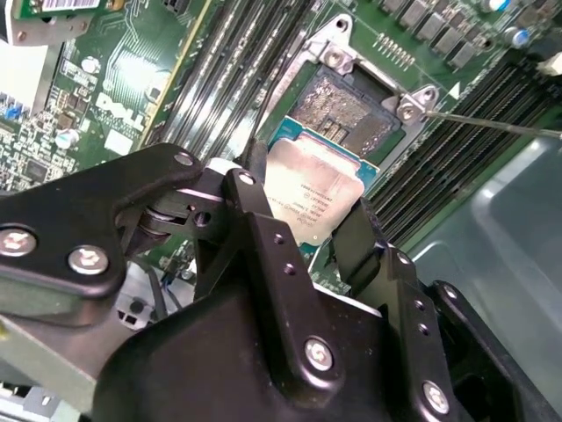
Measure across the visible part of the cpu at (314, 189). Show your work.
Real span ≈ 4.4 cm
Endpoints: (267, 154), (346, 213)
Span in the image = √((346 - 267)² + (213 - 154)²) = 99 px
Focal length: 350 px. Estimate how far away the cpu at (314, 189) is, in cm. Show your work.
Depth = focal length · real span / span in the image = 350 · 4.4 / 99 = 15.6 cm
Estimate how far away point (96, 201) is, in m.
0.076
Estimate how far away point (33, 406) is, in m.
0.203
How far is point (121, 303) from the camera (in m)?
0.279
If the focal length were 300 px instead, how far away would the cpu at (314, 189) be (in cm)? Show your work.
Depth = focal length · real span / span in the image = 300 · 4.4 / 99 = 13.3 cm
